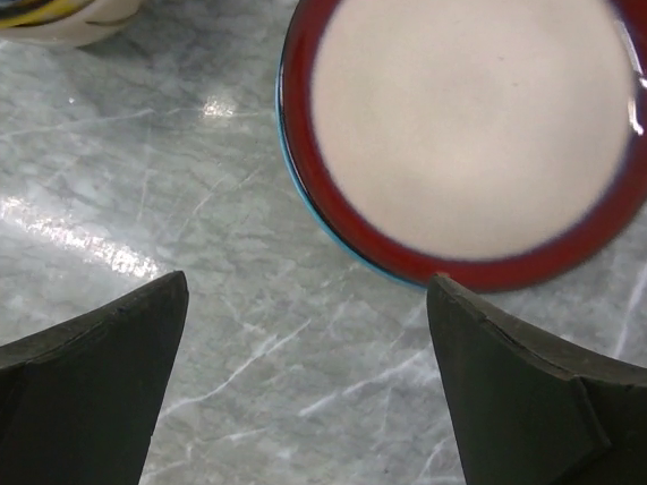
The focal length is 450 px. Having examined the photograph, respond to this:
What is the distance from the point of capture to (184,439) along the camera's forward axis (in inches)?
10.52

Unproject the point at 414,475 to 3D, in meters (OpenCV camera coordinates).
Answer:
(0.055, 0.141, 0.273)

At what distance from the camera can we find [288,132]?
0.749ft

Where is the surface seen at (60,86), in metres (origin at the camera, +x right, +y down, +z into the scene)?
(-0.149, -0.089, 0.248)

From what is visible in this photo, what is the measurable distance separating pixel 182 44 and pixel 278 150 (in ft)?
0.262

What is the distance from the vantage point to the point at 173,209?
25.5 centimetres

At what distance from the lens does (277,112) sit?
0.231 meters

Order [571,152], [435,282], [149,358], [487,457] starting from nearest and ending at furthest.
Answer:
1. [487,457]
2. [149,358]
3. [435,282]
4. [571,152]

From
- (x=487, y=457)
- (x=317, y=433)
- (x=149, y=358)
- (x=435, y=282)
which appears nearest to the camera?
(x=487, y=457)

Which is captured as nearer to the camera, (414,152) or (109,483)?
(109,483)

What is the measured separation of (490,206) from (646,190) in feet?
0.253

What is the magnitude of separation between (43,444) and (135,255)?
19.4 cm

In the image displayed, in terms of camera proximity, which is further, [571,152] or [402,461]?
[402,461]

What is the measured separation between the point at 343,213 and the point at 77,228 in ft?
0.505

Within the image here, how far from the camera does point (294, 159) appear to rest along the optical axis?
230 mm

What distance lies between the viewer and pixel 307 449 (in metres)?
0.270

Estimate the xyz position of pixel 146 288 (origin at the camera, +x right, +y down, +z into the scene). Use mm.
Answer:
(-50, 13, 126)

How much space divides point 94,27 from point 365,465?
10.88 inches

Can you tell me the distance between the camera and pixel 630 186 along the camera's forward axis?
23.1 cm

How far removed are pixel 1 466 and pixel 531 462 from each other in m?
0.085

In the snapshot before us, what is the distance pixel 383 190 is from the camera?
0.796 feet

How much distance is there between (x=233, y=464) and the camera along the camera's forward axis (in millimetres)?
269

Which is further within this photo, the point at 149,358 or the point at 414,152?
the point at 414,152
